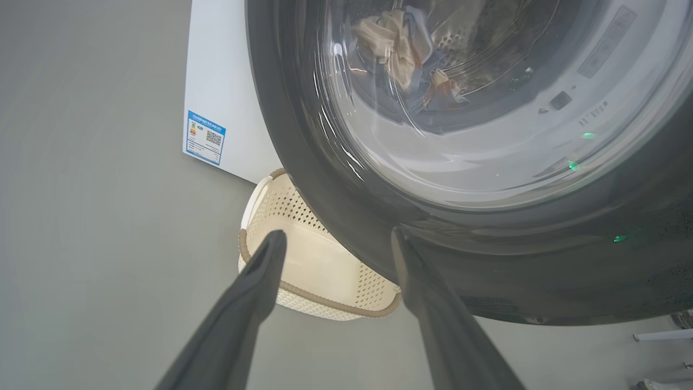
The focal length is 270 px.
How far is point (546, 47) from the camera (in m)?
0.33
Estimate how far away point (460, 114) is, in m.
0.41
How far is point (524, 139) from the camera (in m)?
0.40
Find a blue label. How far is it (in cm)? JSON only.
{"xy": [206, 137], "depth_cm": 47.8}
